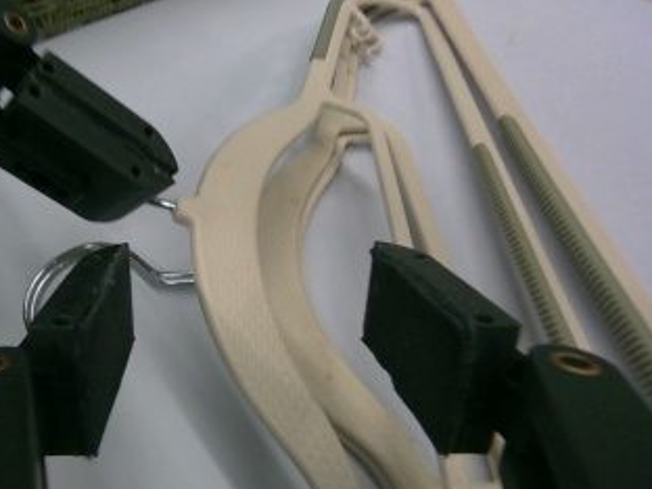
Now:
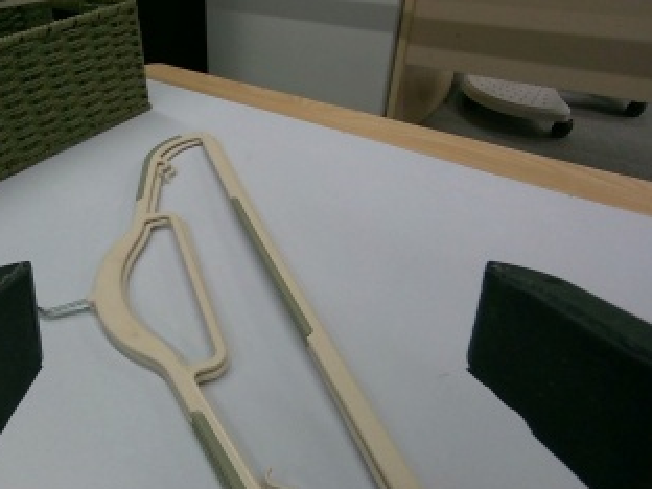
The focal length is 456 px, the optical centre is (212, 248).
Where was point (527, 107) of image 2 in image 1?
out of view
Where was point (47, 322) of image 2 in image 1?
[157, 292]
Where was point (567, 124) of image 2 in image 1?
out of view
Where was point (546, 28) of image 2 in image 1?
out of view
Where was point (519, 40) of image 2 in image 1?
out of view
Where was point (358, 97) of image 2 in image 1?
out of view
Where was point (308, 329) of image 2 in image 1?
out of view
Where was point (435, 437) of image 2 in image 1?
out of view
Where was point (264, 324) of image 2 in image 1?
hidden
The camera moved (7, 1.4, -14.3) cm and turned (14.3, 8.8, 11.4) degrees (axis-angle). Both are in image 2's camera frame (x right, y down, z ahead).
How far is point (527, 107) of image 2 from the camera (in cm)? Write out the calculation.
Match in image 1: out of view, so can't triangulate
Depth ≈ 156.0 cm
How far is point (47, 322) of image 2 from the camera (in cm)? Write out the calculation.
Match in image 1: (157, 292)
Lens distortion: small
With the camera's turn undone = (157, 292) rotated by (-14.3, -8.8, -11.4) degrees = (101, 434)
Disparity in y = 434 - 322 = 112 px
Pixels from centre = 434 - 248 = 186 px
Depth = (focal length · move down - pixels from centre · move ahead) / disparity = (456 · 1.4 - 186 · (-14.3)) / 112 = (638.4 - (-2659.8)) / 112 = 3298.2 / 112 = 29.4 cm
